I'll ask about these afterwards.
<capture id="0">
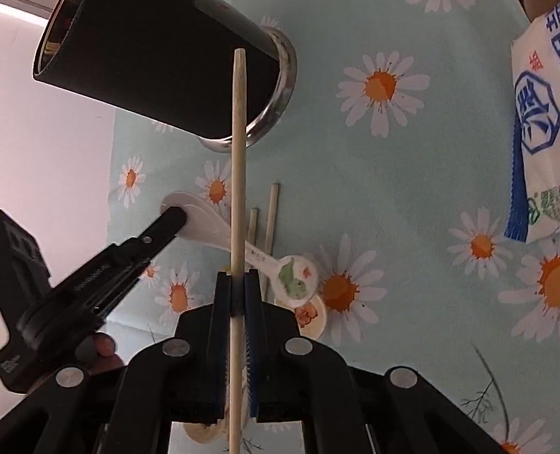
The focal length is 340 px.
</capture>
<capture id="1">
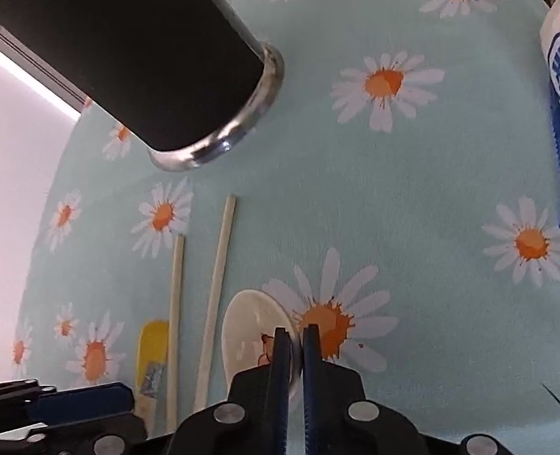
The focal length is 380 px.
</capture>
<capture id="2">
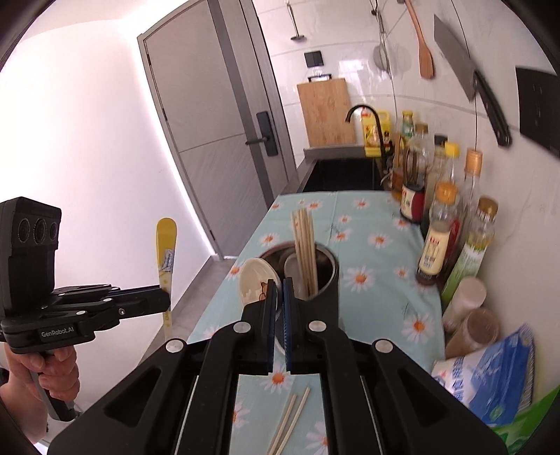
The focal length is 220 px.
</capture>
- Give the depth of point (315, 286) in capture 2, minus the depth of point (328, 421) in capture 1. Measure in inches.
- 8.1in
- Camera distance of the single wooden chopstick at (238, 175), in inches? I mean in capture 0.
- 5.0in
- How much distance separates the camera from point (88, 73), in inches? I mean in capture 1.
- 7.1in
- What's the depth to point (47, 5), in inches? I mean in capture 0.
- 40.3in
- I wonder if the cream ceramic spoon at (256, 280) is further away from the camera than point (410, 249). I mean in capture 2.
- no
